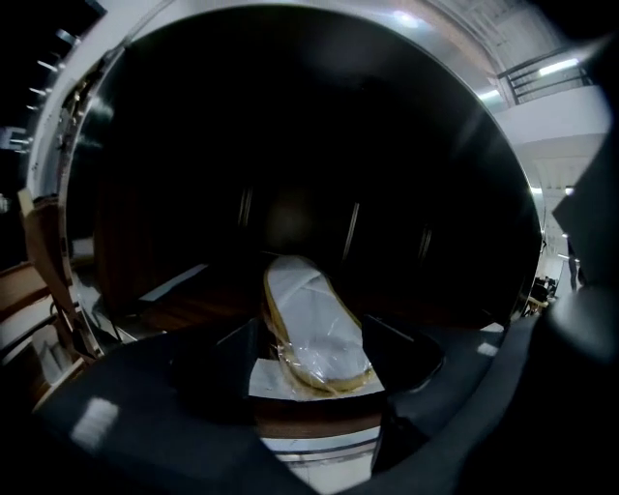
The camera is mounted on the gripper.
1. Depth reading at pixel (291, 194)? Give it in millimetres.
It's 450 mm away.
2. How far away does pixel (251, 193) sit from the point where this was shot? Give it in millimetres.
About 431 mm.
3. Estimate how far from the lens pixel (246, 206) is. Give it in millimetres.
The camera is 432 mm from pixel (246, 206).
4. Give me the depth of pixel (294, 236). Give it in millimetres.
It's roughly 473 mm from the lens.
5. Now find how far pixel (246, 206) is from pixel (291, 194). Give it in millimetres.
I get 149 mm.
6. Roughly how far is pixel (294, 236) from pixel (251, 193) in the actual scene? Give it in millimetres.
I get 194 mm.
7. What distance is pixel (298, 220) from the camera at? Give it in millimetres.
466 mm.
